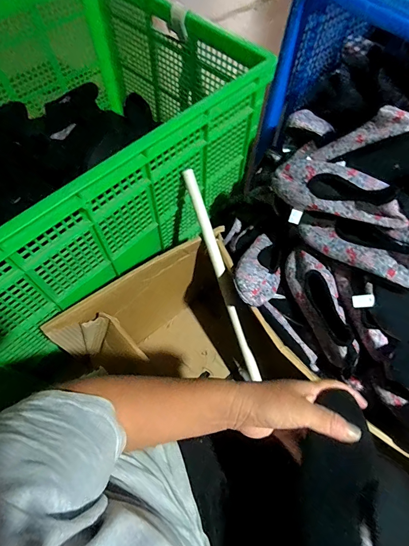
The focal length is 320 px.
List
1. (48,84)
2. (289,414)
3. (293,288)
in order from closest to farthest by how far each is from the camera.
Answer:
(289,414) → (293,288) → (48,84)

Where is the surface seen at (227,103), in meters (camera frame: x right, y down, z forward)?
(0.046, -0.344, 0.643)

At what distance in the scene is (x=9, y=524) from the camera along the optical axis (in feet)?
0.58

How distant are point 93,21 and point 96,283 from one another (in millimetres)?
838

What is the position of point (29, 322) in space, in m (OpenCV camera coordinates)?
(-0.345, 0.097, 0.633)

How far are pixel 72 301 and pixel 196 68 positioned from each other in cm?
67.2

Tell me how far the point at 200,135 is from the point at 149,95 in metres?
0.54

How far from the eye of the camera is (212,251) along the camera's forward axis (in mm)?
720

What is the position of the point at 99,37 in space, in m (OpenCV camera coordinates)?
(-0.330, -0.743, 0.996)

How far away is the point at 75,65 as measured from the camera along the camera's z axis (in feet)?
3.29

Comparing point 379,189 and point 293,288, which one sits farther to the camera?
point 293,288

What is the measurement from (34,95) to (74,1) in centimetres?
28.3

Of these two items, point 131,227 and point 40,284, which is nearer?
point 40,284

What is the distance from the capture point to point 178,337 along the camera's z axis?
2.999 ft

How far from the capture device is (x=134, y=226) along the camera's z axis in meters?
0.69

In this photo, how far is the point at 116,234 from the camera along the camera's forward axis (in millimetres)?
662

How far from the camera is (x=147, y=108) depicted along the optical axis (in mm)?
1020

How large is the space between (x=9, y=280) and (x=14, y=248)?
0.09 m

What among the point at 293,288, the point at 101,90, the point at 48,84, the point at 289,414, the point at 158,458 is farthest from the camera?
the point at 101,90

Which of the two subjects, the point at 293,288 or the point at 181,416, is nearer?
the point at 181,416

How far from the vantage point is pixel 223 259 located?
72.1 centimetres

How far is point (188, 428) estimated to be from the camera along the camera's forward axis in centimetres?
36.7

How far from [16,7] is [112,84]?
0.35m
